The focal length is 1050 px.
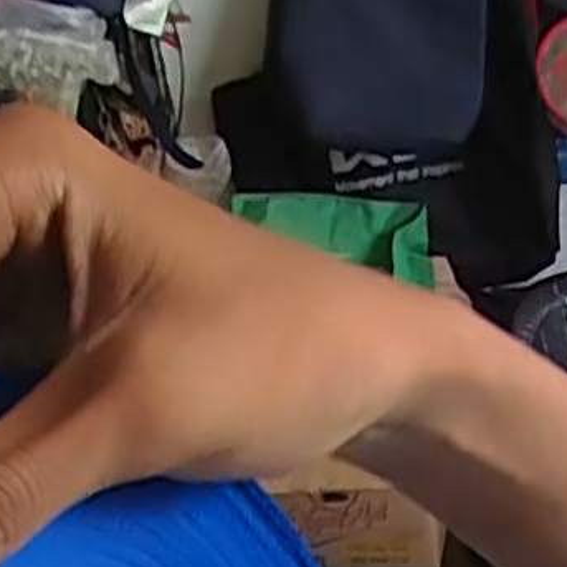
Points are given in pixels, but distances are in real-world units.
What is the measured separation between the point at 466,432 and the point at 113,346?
9.4 centimetres

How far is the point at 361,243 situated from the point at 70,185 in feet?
5.90

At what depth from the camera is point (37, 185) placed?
0.594 ft

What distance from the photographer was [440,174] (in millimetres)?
1834

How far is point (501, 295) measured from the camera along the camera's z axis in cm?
216.9

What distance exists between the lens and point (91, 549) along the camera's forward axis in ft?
0.63

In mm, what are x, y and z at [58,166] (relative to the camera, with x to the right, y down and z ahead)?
(-37, -19, 183)

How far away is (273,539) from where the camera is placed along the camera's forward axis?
0.722 feet

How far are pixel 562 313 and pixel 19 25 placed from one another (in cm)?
114.8

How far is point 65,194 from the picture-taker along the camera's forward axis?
0.18 metres

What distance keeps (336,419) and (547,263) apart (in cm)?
189.8

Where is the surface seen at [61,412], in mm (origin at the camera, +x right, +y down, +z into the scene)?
(-35, 21, 169)

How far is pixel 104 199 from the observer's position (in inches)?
7.29

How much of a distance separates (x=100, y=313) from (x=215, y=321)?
0.02 metres

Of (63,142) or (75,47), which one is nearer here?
(63,142)

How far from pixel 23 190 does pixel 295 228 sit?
1673 millimetres

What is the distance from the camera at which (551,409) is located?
0.24 metres

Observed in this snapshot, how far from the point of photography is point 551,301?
1791mm

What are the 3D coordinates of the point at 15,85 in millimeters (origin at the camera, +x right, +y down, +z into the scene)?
(-227, -167, 962)
